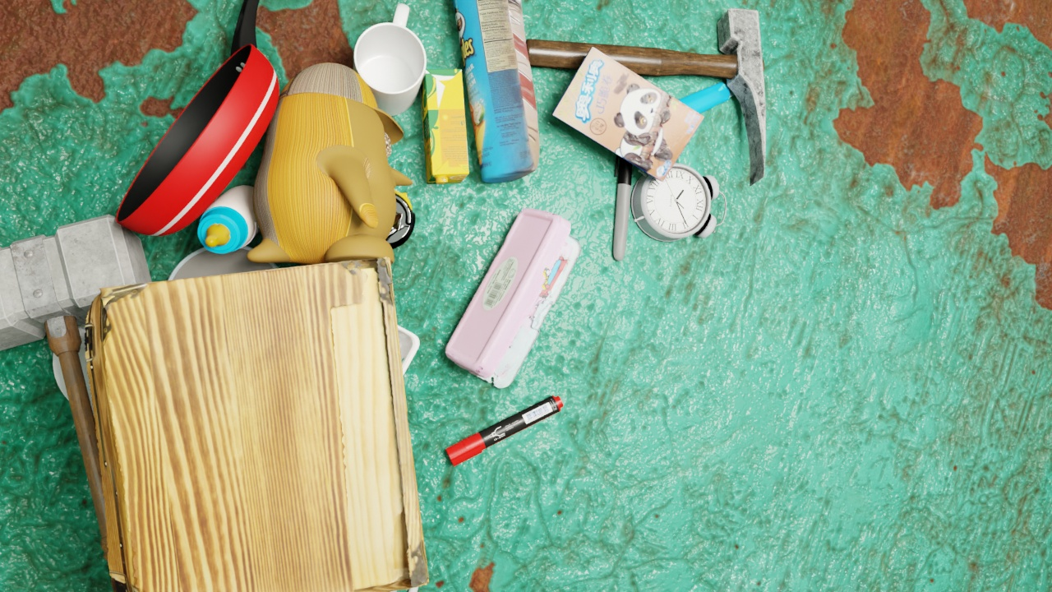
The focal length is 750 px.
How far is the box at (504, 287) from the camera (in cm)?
86.8
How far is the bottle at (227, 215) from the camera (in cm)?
74.9
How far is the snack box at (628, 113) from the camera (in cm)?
86.5
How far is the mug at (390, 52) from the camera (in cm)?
81.8
